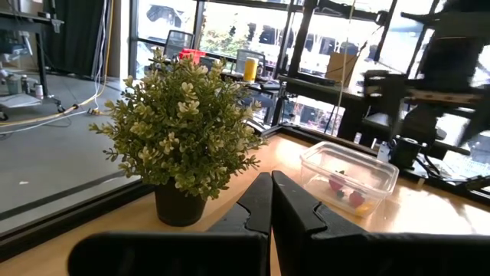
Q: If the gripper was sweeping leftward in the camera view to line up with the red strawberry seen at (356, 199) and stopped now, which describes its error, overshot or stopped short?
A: overshot
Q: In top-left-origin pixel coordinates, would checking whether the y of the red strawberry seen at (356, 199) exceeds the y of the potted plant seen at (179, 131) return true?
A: yes
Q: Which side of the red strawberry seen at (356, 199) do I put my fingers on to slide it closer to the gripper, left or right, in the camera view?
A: right
